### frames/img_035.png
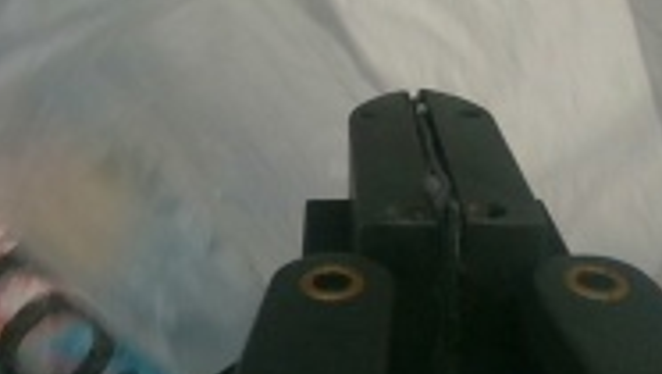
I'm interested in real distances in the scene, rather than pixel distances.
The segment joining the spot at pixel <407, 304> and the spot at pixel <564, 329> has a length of 2 cm.
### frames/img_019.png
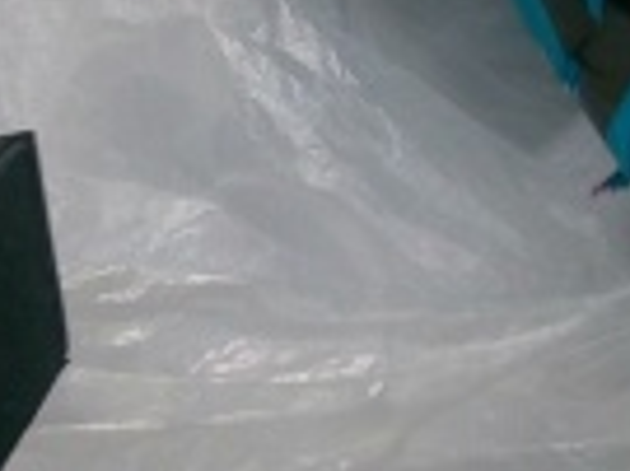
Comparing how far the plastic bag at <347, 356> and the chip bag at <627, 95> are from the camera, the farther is the plastic bag.
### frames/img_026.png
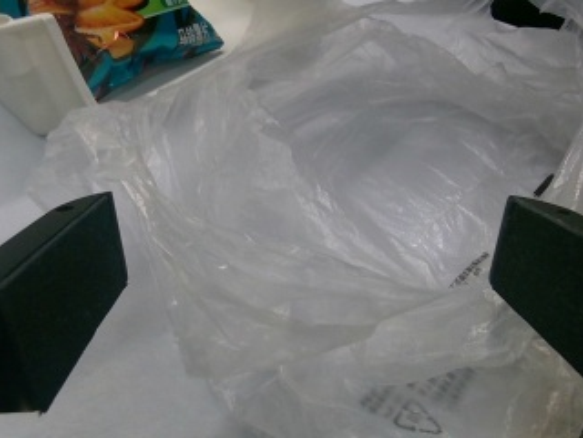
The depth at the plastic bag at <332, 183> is 25 cm.
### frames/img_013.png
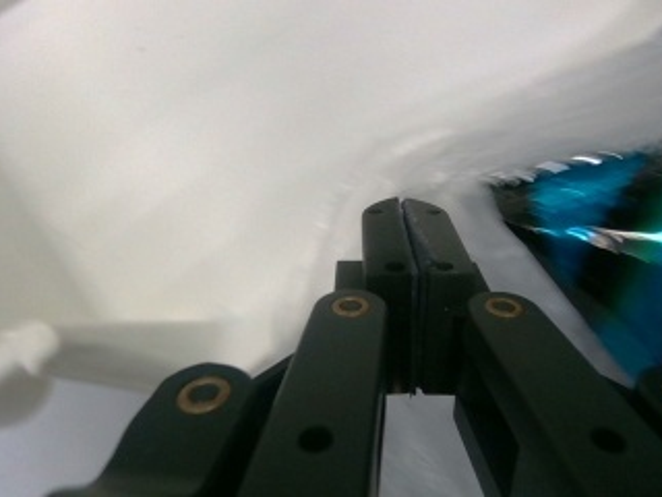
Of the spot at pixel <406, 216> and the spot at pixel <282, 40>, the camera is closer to the spot at pixel <406, 216>.
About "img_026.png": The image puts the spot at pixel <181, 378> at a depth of 16 cm.
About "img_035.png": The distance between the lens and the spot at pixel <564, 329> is 7 cm.
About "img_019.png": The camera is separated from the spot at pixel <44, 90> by 19 cm.
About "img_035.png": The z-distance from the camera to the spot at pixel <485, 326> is 8 cm.
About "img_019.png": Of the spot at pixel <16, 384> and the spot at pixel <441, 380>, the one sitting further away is the spot at pixel <441, 380>.
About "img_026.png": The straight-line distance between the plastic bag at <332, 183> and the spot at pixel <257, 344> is 12 cm.
